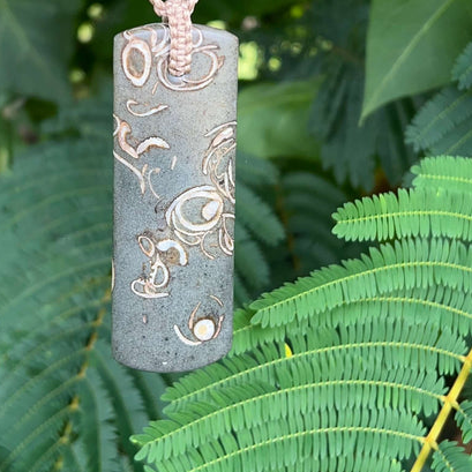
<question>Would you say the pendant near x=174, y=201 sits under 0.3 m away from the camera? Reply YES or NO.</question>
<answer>YES.</answer>
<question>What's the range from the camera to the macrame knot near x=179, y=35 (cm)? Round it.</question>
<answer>23 cm.</answer>
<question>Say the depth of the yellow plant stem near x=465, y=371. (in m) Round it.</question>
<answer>0.25 m.</answer>
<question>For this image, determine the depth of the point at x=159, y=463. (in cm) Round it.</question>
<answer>25 cm.</answer>
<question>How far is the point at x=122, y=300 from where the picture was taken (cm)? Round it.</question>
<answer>25 cm.</answer>
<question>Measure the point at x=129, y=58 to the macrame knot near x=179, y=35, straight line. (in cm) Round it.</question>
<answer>1 cm.</answer>
